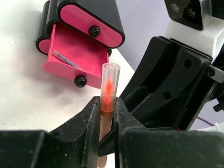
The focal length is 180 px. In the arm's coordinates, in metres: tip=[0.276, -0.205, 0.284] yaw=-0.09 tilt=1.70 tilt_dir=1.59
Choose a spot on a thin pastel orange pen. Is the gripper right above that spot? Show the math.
Thin pastel orange pen: at (107, 91)
Spot straight below the gripper: (107, 101)
Error right in the picture: about -0.010 m
Error up in the picture: about -0.004 m
Picture right, in the arm's axes = (cos(yaw), sin(yaw)) = (cos(-0.09), sin(-0.09)) = (0.996, -0.090)
Picture up, in the arm's axes = (-sin(yaw), cos(yaw)) = (0.090, 0.996)
Move = error right * picture right + error up * picture up = -0.010 * (0.996, -0.090) + (-0.004) * (0.090, 0.996) = (-0.010, -0.003) m
Target = tip + move = (0.276, -0.205) + (-0.010, -0.003) = (0.266, -0.208) m
Length of the move = sqrt((-0.010)^2 + (-0.003)^2) = 0.010 m
Lined up (within 0.02 m)? 0.010 < 0.02, so yes
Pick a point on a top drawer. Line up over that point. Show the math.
Top drawer: at (91, 19)
Spot straight below the gripper: (107, 101)
Error right in the picture: about -0.001 m
Error up in the picture: about 0.323 m
Picture right, in the arm's axes = (cos(yaw), sin(yaw)) = (cos(-0.09), sin(-0.09)) = (0.996, -0.090)
Picture up, in the arm's axes = (-sin(yaw), cos(yaw)) = (0.090, 0.996)
Move = error right * picture right + error up * picture up = -0.001 * (0.996, -0.090) + 0.323 * (0.090, 0.996) = (0.028, 0.322) m
Target = tip + move = (0.276, -0.205) + (0.028, 0.322) = (0.304, 0.117) m
Length of the move = sqrt(0.028^2 + 0.322^2) = 0.323 m
Already lined up (within 0.02 m)? 0.323 >= 0.02, so no
